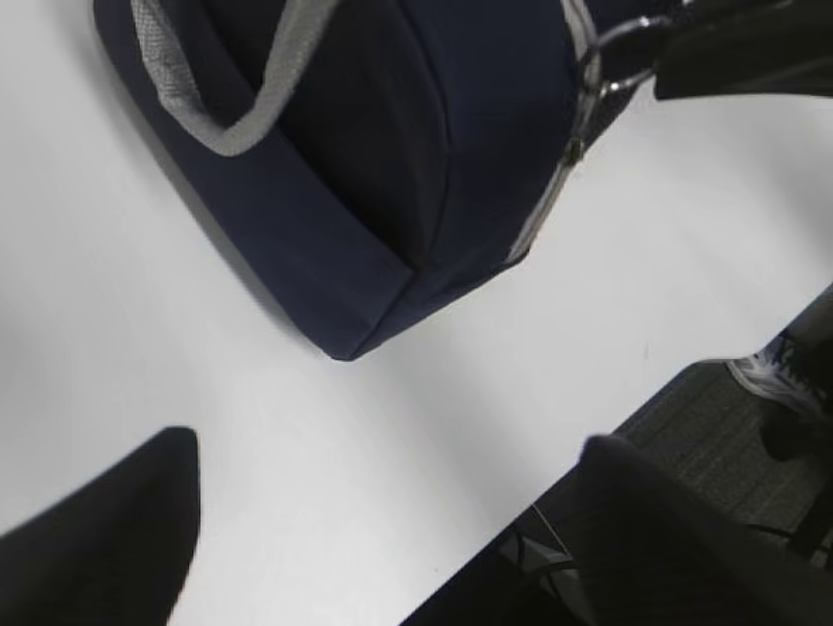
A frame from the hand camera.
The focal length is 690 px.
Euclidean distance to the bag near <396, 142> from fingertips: 12.8 cm.
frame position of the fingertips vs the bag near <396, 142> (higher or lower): Lower.
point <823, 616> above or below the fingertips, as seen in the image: Below.
